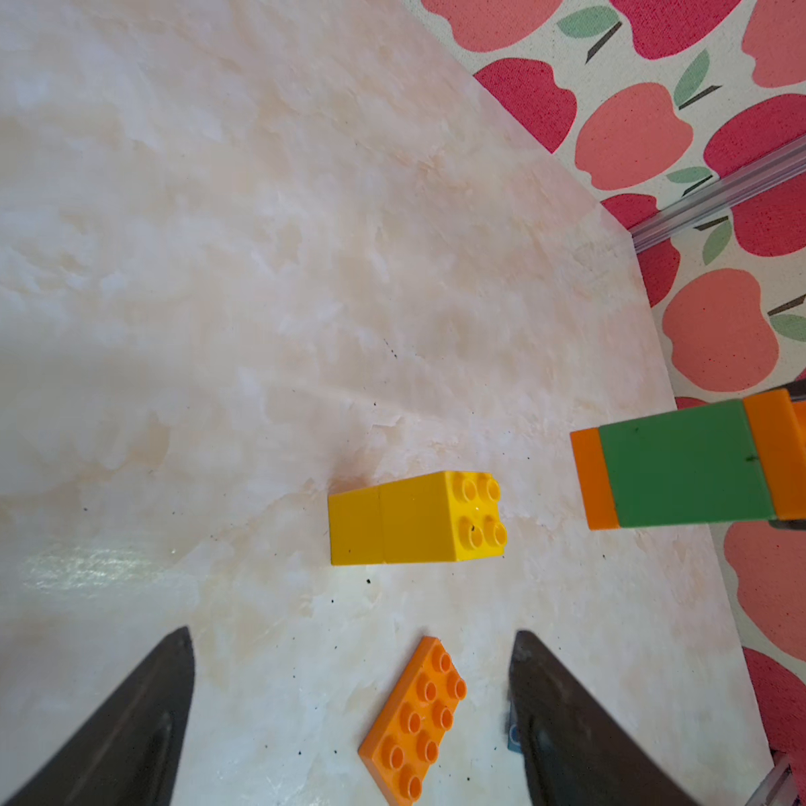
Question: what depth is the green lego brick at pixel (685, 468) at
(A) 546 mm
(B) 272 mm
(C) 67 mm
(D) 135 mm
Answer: D

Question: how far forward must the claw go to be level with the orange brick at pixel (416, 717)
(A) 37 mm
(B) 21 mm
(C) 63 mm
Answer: C

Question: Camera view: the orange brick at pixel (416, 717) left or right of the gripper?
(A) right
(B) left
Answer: A

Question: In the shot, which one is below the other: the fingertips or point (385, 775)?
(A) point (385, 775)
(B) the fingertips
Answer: A

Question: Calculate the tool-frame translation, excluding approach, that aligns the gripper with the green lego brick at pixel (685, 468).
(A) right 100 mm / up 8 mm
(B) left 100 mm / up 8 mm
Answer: A

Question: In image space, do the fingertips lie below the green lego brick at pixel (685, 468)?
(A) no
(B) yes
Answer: B

